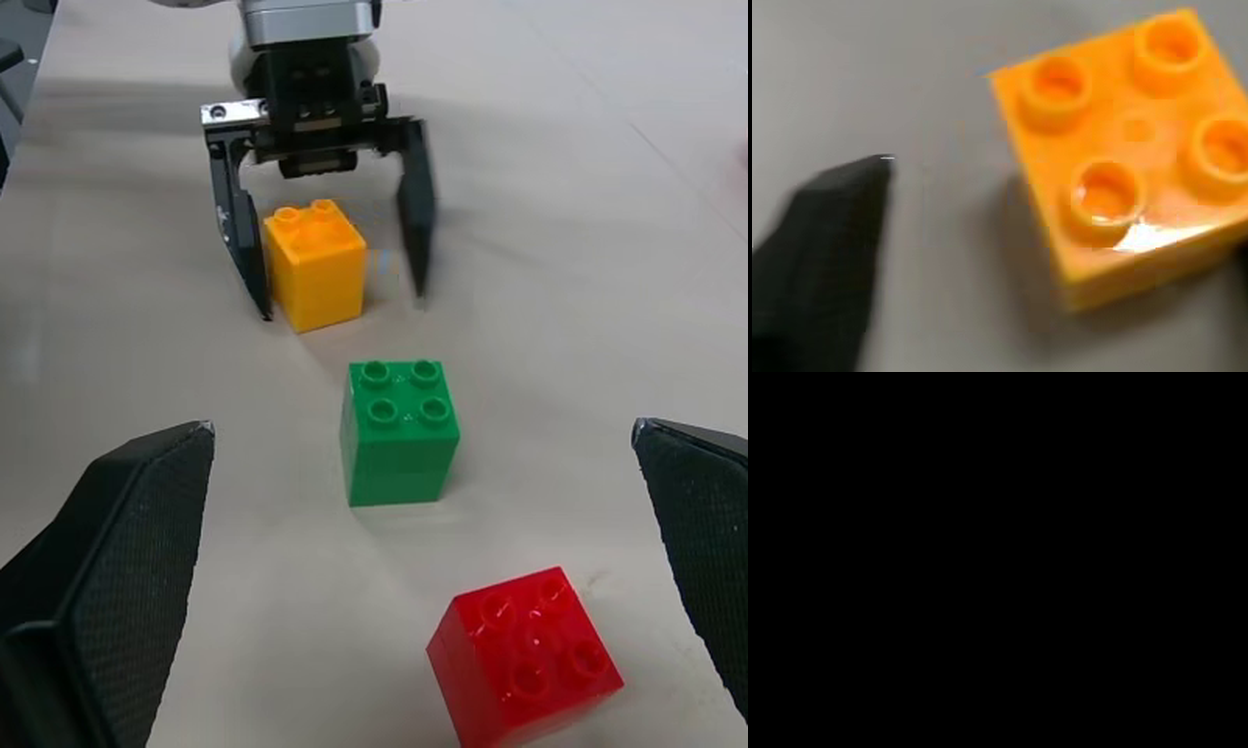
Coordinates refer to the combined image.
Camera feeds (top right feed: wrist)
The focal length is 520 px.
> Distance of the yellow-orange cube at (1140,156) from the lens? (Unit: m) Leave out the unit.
0.079
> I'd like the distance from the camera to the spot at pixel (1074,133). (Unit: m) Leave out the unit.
0.081
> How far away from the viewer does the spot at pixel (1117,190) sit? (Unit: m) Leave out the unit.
0.078
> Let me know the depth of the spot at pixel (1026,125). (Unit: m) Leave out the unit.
0.082
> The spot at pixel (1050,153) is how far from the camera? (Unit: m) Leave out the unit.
0.080
